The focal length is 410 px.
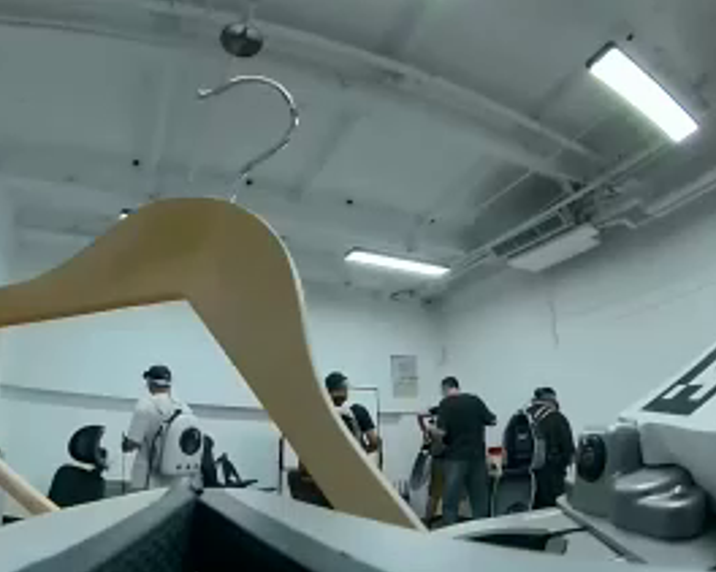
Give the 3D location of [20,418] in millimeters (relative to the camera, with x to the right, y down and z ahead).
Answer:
(-3142, 1361, 2912)

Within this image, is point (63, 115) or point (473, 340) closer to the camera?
point (63, 115)

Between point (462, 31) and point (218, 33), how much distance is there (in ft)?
5.042

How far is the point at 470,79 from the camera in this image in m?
2.943

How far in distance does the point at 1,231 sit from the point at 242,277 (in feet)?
13.475

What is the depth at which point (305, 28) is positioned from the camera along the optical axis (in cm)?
235.3

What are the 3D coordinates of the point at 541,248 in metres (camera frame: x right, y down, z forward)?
(1.779, -0.357, 4.179)

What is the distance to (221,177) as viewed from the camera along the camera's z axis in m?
3.497

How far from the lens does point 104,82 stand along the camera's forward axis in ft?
7.422

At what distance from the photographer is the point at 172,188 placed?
3.392 meters

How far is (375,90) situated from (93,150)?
2.290m

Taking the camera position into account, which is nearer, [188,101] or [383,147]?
[188,101]

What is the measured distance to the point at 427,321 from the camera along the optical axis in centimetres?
590.0

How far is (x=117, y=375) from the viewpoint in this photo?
3548 millimetres

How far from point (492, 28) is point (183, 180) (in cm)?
268.6

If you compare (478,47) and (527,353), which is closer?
(478,47)

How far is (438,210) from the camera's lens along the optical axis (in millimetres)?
4448
